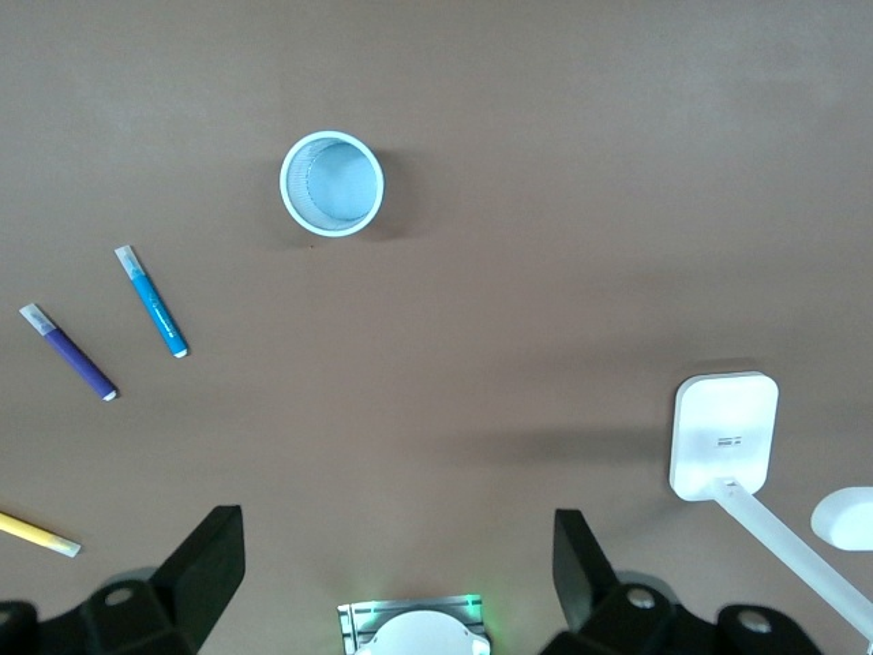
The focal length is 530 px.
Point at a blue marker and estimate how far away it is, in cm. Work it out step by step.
Pixel: (152, 302)
Edge pixels: (121, 246), (183, 356)
Span in pixels = sqrt((183 - 121)**2 + (356 - 246)**2) = 126 px
Actual span ~ 13.5 cm
Distance = focal length * actual span / span in pixels = 530 * 13.5 / 126 = 56.8 cm
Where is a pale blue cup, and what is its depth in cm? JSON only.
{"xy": [333, 182], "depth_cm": 54.9}
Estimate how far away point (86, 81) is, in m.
0.518
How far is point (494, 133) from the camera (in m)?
0.546
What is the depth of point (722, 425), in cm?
63.3
